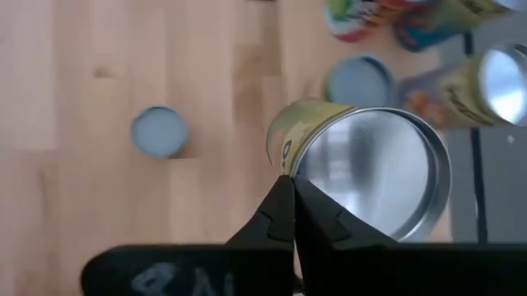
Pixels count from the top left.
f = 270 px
[request] Ignoring the half of the frame that the blue-grey lid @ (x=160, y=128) is in, which half remains to look at, left or right?
[reply] right
[request] If the image were rotated by four quarter turns, would the blue-grey lid sit on the left or right?
[reply] left
